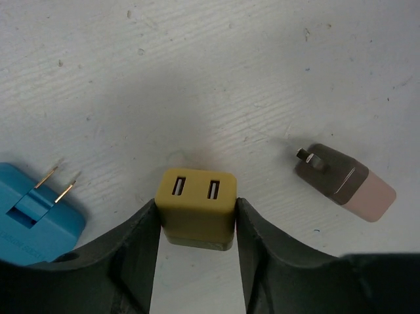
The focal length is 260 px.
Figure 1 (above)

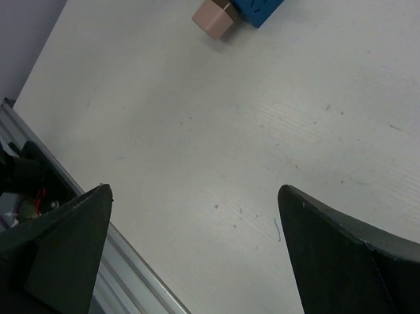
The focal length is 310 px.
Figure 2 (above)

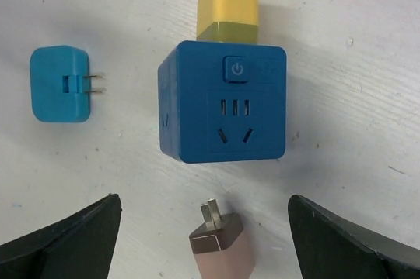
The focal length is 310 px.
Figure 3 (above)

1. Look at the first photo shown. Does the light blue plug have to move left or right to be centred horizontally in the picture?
Right.
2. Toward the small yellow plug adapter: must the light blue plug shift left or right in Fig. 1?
Right.
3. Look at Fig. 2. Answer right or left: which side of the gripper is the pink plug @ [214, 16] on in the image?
Right.
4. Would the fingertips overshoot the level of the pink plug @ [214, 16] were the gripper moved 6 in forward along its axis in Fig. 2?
No.
